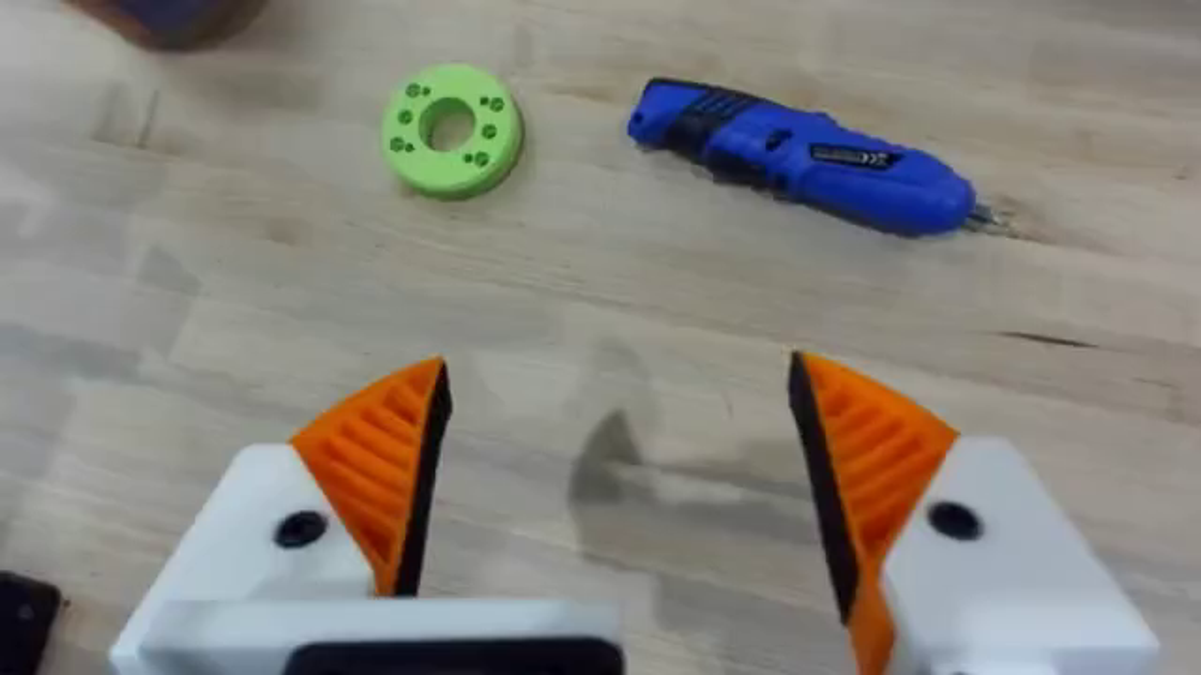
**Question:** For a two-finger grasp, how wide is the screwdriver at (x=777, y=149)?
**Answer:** Roughly 0.050 metres.

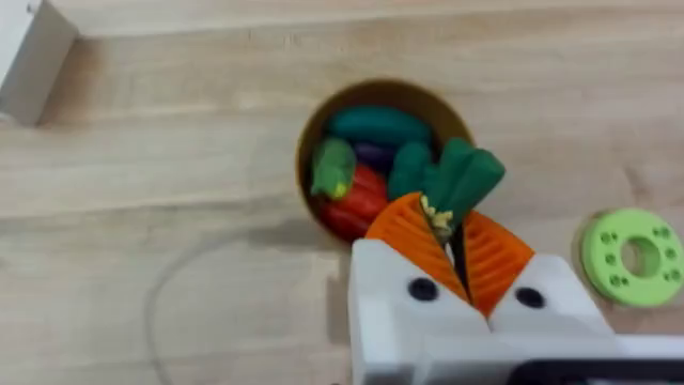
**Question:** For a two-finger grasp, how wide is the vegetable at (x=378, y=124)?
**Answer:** Roughly 0.032 metres.

